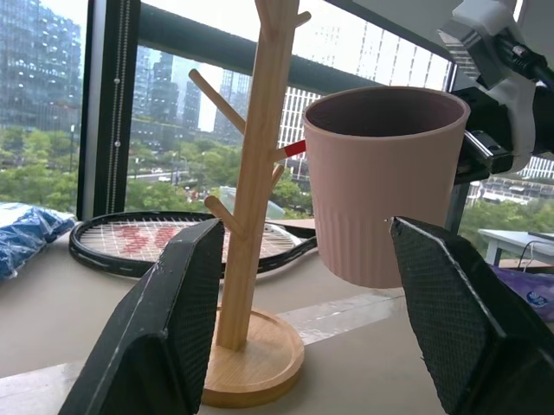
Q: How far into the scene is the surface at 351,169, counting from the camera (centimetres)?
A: 17.4
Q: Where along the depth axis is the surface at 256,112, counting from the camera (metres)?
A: 0.220
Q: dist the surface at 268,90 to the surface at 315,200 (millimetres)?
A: 75
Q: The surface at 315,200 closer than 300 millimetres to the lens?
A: yes
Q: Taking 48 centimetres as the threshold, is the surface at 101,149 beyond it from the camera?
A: yes
